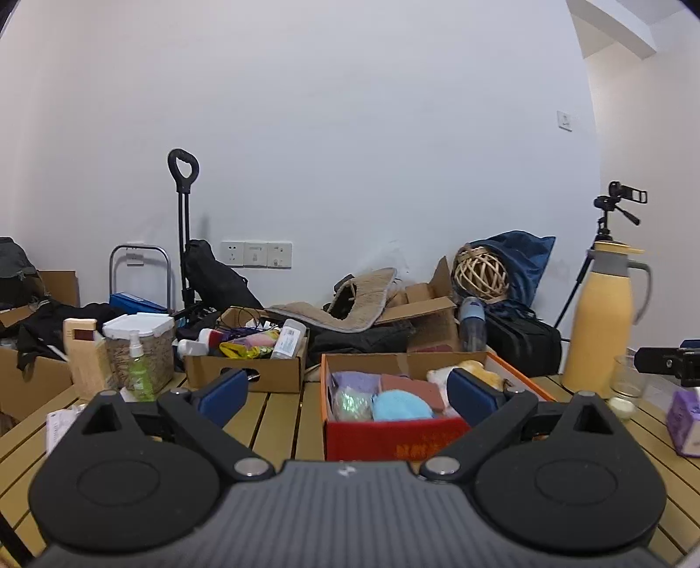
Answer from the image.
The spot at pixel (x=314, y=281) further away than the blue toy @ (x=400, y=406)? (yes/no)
yes
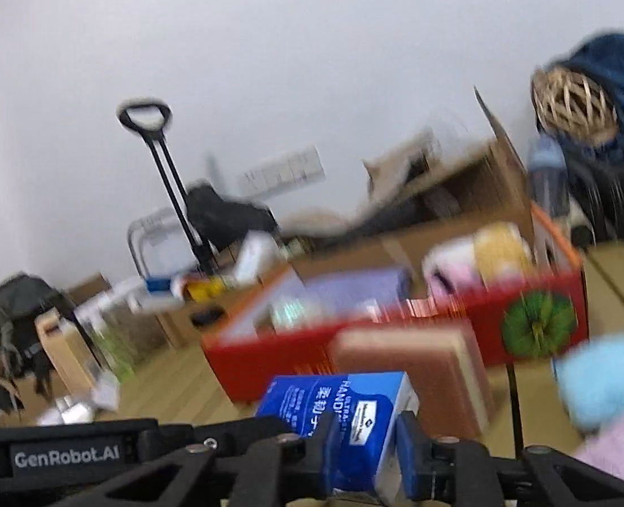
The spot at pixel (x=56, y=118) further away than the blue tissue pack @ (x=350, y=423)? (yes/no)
yes
